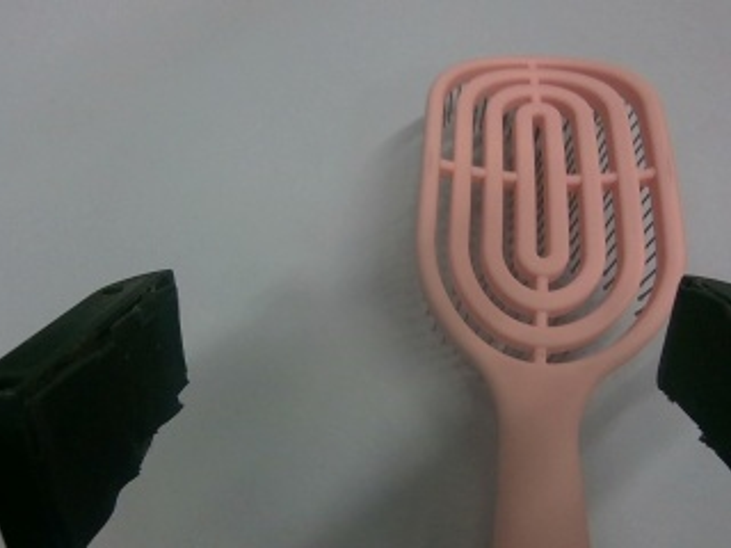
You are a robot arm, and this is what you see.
(1) What's the distance from my viewpoint to the spot at pixel (428, 263)? Tell me briefly.
Solution: Approximately 136 millimeters.
(2) Which is at less depth: the spot at pixel (446, 476) or the spot at pixel (510, 485)? Tell me briefly.
Solution: The spot at pixel (510, 485).
(3) Find the distance between the spot at pixel (343, 501) and the camera. Tell me briefly.
Solution: That's 147 millimeters.
(4) How much extra depth does the spot at pixel (263, 58) have over the spot at pixel (668, 149)? Tell me briefly.
Solution: About 82 millimeters.
(5) Guess how far the spot at pixel (341, 505) is from the lens. Tell me briefly.
Solution: Roughly 147 millimeters from the viewpoint.
